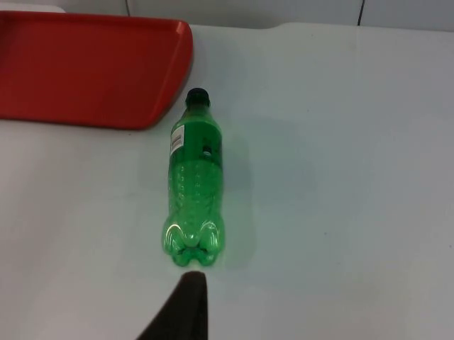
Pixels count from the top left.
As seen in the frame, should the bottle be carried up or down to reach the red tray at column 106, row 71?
up
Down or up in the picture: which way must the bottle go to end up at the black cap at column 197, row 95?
up
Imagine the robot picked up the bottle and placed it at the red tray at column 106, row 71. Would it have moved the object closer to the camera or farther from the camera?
farther
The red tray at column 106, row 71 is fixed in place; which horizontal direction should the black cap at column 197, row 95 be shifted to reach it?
left
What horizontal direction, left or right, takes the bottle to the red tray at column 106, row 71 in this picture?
left
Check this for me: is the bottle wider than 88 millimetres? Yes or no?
no
